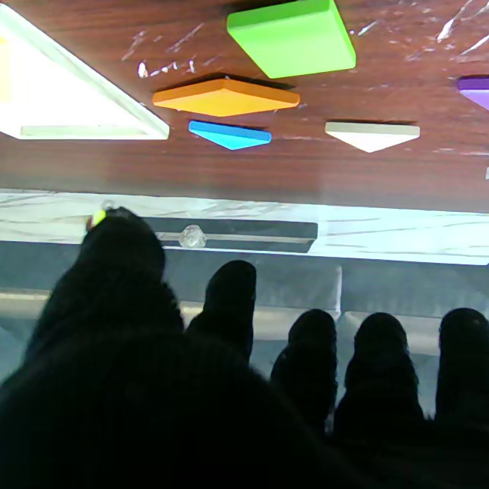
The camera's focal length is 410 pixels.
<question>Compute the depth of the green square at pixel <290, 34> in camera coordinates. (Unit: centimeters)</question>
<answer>approx. 18.4 centimeters</answer>
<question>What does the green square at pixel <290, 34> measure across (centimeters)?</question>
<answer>approx. 4.8 centimeters</answer>
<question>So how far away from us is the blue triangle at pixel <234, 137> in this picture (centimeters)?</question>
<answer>approx. 32.7 centimeters</answer>
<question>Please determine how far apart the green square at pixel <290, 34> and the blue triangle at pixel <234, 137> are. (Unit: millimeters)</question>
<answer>approx. 149 millimeters</answer>
